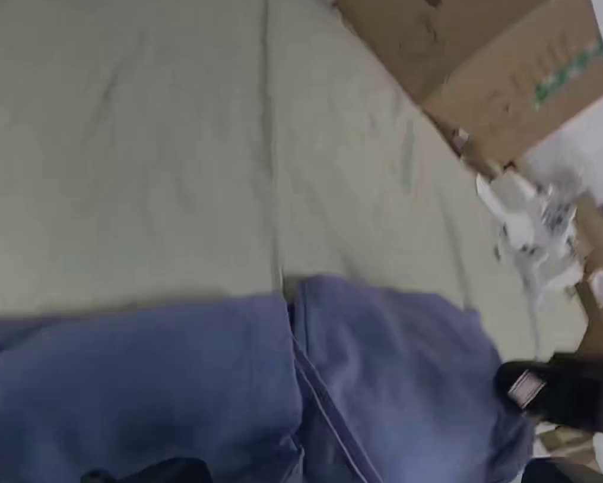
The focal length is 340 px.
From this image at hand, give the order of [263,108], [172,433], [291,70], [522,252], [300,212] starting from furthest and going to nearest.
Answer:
[522,252], [291,70], [263,108], [300,212], [172,433]

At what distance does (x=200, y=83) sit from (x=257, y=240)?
0.543ft

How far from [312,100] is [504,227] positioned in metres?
0.451

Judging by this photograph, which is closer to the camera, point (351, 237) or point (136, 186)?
point (136, 186)

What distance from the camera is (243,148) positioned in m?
0.255

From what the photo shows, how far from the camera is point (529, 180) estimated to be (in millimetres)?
1012

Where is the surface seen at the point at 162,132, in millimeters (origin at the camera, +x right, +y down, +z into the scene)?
(-97, -78, 219)

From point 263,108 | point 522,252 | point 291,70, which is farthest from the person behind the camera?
point 522,252

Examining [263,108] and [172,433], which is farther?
[263,108]

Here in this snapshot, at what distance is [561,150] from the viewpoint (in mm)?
983

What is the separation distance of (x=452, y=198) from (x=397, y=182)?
144mm

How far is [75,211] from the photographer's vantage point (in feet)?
0.511

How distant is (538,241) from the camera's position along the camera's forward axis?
57.9cm

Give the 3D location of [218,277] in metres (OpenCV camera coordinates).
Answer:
(-0.045, 0.018, 0.181)

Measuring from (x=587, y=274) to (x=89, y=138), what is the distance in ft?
5.199

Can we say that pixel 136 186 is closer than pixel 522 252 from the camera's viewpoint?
Yes

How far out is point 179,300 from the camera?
0.161 m

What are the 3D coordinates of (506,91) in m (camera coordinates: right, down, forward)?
(0.470, -0.395, 0.683)

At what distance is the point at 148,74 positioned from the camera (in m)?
0.247

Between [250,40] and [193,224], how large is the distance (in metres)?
0.314

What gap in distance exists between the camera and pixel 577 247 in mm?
1118

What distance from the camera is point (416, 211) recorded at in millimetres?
367

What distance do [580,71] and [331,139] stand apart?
821mm
